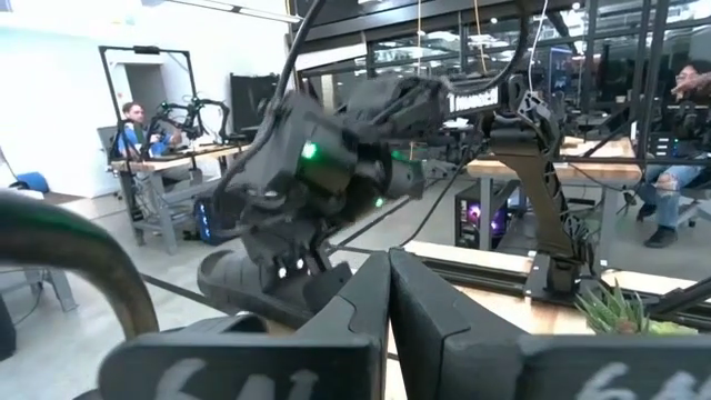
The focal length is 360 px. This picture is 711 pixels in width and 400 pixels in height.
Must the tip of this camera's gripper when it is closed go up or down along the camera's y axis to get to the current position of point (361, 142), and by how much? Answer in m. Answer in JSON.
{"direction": "up", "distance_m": 0.068}

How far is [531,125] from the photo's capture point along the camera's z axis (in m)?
0.447

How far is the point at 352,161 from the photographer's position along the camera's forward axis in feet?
0.918

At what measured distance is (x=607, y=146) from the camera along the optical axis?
2021mm

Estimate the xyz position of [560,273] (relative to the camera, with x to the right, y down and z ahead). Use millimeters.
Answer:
(375, 131, 662)

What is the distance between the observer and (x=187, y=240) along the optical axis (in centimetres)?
364.7

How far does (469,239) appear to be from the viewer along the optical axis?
105.47 inches

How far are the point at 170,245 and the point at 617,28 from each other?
15.248 feet

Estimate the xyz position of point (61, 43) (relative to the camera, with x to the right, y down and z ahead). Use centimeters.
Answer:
(-373.6, -200.8, 448.6)

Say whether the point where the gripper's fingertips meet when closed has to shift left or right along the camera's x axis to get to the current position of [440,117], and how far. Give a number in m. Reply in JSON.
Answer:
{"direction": "right", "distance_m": 0.064}

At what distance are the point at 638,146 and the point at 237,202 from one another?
2286 mm

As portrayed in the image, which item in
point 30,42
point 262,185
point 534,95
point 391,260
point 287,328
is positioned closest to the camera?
point 391,260

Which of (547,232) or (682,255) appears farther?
(682,255)

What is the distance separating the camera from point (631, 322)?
0.464 m

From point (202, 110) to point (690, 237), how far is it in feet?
14.988

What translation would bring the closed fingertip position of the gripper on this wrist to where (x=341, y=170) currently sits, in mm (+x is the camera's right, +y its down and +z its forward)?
(-23, -44, 165)

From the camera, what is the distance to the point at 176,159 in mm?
3301

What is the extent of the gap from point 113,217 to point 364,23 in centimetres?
471.8

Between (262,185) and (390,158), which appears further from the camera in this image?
(390,158)

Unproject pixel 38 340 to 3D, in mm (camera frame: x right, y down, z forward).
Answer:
(-1960, 842, 2183)

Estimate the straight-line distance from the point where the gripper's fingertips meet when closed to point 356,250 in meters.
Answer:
3.083

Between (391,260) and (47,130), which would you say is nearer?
(391,260)

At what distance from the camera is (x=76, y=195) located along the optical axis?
489.6 cm

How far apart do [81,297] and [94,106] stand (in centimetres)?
322.8

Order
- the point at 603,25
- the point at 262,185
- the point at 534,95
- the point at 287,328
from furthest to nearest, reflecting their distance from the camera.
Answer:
1. the point at 603,25
2. the point at 534,95
3. the point at 287,328
4. the point at 262,185

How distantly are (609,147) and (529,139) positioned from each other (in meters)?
1.949

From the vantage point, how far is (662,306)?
1.905ft
